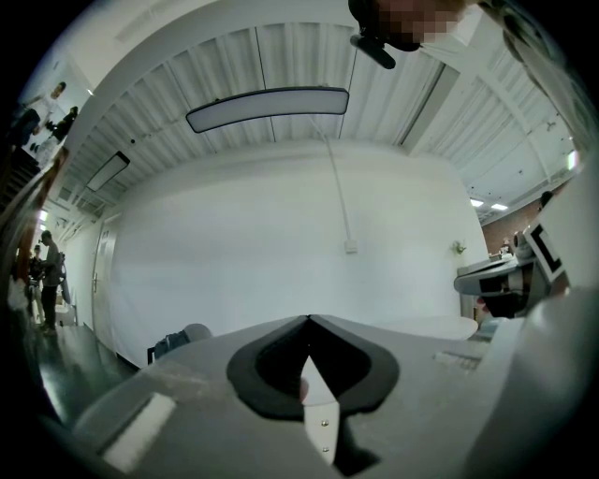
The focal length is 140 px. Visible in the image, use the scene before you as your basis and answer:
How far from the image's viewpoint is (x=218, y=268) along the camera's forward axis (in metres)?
0.97

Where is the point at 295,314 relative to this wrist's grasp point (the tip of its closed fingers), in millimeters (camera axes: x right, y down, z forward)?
(-56, 429, 773)

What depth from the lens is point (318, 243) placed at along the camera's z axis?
1011 millimetres

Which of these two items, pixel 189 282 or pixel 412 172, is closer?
pixel 189 282

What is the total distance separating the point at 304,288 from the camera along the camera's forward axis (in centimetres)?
92.9

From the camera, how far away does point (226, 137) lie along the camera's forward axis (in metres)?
1.18

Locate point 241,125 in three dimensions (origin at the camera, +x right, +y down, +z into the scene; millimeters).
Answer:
(-595, -1157, 1089)

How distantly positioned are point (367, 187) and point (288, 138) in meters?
0.98

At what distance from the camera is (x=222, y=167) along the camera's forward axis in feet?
4.08

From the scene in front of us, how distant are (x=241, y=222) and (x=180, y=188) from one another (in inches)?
37.89

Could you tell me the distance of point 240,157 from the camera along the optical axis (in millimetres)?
1272

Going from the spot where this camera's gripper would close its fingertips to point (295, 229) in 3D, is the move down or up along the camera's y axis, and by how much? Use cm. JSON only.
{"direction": "up", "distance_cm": 15.3}

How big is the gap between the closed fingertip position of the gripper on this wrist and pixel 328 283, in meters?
0.87

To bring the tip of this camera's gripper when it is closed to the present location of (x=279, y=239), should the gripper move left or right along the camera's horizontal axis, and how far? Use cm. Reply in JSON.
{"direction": "left", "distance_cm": 17.7}

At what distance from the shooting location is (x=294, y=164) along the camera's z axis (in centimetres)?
122.1

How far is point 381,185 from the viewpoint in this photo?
115.1 centimetres

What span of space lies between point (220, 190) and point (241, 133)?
0.66 m

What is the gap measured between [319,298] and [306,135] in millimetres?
1575

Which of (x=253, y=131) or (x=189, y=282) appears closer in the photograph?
(x=189, y=282)

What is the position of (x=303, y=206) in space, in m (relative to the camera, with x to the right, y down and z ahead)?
(0.010, -0.292, 1.095)

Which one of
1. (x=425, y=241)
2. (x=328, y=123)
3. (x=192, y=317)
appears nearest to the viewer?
(x=192, y=317)

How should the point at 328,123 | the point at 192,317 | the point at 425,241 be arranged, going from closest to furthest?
the point at 192,317 < the point at 425,241 < the point at 328,123

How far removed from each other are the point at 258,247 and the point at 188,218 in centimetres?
78.6

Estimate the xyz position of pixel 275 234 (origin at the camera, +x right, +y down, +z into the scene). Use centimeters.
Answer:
(-19.9, -6.4, 103.5)

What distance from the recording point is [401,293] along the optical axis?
2.953 feet

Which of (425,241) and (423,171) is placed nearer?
(425,241)

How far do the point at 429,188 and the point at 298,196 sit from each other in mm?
1412
